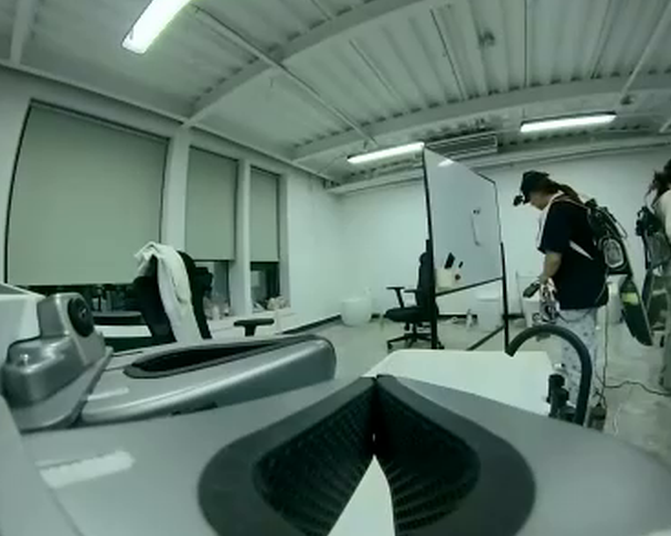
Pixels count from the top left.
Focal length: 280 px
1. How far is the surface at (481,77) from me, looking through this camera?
221 centimeters
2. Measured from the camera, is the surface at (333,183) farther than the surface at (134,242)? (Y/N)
Y
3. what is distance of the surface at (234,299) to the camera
379 centimeters
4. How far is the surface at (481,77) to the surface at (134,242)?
409 centimeters
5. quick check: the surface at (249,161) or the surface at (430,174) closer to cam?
the surface at (430,174)
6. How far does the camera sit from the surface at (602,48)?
135 centimeters
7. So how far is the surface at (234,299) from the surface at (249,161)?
193 centimeters
